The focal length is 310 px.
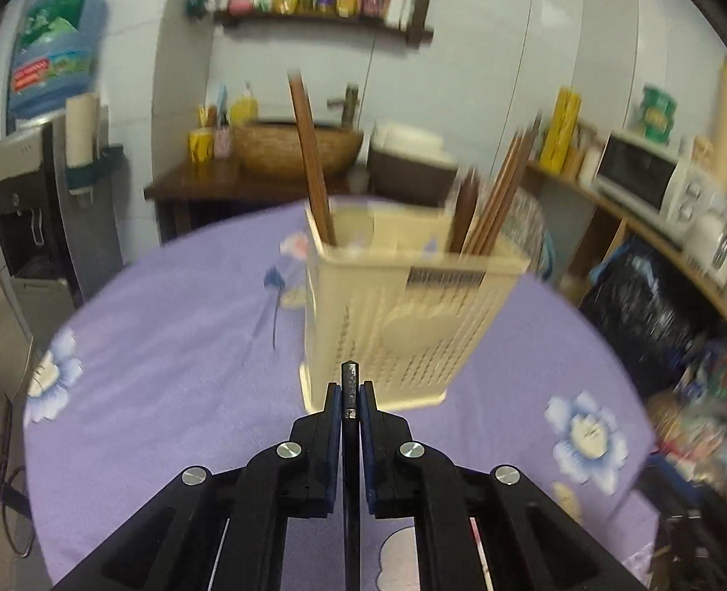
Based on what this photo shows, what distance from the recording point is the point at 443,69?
91.5 centimetres

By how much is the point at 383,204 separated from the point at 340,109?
628 mm

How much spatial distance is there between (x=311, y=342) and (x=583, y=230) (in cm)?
120.1

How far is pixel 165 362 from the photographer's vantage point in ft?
0.806

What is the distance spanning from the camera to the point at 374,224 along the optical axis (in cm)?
22.8

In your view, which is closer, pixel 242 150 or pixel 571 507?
pixel 571 507

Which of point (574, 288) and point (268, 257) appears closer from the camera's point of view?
point (268, 257)

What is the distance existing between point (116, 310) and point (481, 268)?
1.233 feet

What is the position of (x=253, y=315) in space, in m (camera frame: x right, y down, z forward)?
(-0.120, 0.021, 0.322)

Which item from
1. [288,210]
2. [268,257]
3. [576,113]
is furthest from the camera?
[576,113]

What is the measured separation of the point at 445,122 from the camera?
1054mm

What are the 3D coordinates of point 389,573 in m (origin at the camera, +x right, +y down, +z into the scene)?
(0.020, 0.188, 0.145)

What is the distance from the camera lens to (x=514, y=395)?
29.9cm

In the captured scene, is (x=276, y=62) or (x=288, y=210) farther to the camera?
(x=276, y=62)

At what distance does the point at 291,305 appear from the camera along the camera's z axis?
346 mm

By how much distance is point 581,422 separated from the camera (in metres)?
0.277

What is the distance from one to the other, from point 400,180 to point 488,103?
2.341 feet

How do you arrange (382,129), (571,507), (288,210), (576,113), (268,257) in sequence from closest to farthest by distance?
(571,507) < (268,257) < (288,210) < (382,129) < (576,113)

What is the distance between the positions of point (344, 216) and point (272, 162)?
607 mm

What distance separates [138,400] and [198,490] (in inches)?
8.85

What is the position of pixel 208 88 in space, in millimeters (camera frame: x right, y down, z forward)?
(-568, -793, 857)

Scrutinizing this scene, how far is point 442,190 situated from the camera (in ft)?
2.499

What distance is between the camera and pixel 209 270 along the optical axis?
370 mm
